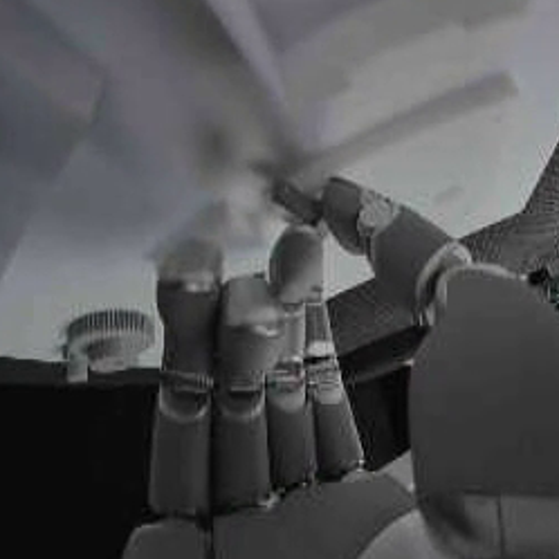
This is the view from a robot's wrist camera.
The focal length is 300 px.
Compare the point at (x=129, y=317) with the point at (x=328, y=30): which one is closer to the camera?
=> Of the point at (x=129, y=317) and the point at (x=328, y=30), the one in front from the camera's view is the point at (x=328, y=30).
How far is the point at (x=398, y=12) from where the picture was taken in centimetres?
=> Looking through the camera, the point at (x=398, y=12) is about 6.2 cm away.
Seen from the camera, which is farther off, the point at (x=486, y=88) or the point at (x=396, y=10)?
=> Given the point at (x=486, y=88) and the point at (x=396, y=10), the farther one from the lens is the point at (x=486, y=88).
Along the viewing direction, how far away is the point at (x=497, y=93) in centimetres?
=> From the viewpoint of this photo, the point at (x=497, y=93) is 9.0 cm away.
